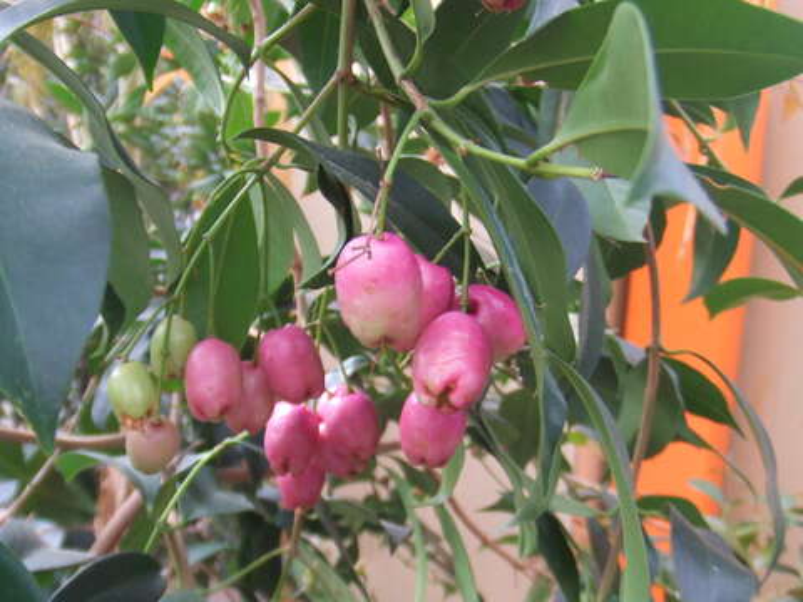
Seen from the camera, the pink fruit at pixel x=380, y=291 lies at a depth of 21.8 centimetres.
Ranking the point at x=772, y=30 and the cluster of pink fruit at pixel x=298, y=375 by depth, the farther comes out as the cluster of pink fruit at pixel x=298, y=375.
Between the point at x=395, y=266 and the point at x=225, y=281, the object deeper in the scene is the point at x=225, y=281.
